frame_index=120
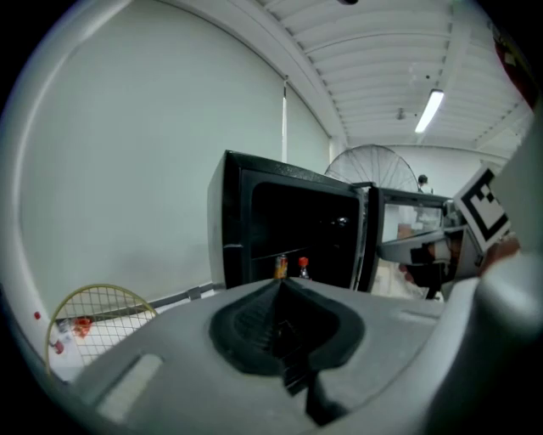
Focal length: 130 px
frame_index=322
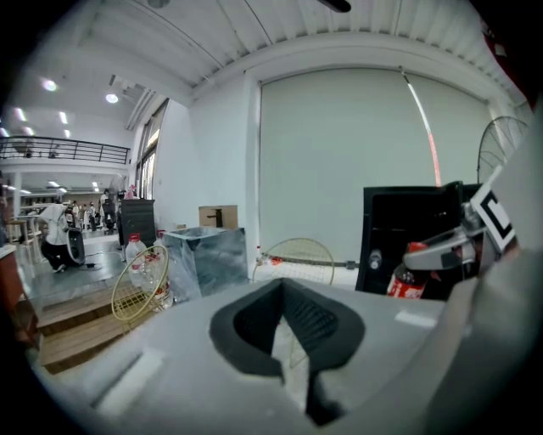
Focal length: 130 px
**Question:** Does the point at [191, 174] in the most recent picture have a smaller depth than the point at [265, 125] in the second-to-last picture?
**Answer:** No

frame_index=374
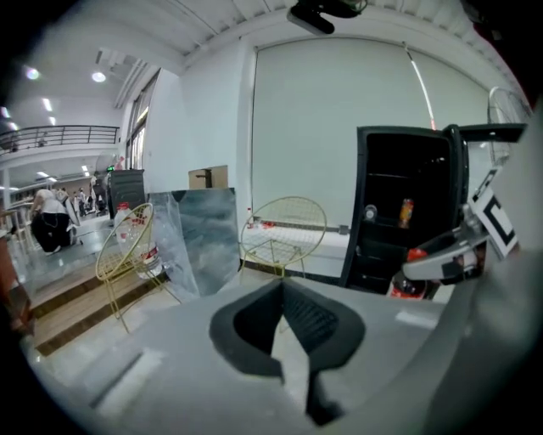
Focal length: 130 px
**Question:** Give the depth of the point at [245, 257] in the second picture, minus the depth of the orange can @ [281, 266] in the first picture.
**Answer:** 0.624 m

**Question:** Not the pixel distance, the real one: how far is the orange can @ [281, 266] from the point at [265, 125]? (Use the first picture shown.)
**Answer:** 1.079 m

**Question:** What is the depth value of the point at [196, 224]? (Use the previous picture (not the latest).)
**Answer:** 1.397 m

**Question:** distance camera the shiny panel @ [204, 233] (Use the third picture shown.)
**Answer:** 0.783 m

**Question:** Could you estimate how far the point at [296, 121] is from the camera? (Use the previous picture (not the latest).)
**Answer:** 1.075 m

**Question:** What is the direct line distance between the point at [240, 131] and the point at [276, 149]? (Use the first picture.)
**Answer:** 0.404 m

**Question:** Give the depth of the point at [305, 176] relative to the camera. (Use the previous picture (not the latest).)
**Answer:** 1.106 m

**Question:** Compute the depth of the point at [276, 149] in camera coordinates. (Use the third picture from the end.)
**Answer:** 1.097 m

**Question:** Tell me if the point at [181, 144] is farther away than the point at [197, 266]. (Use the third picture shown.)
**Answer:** Yes

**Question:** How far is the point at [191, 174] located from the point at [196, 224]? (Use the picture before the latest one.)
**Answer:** 0.640 m

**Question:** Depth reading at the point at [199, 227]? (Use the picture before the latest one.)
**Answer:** 1.143 m

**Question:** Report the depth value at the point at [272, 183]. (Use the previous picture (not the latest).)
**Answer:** 1.230 m

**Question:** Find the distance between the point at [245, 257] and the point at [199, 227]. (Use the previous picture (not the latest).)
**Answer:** 0.547 m

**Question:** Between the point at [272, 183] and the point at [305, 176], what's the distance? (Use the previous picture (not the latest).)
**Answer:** 0.328 m

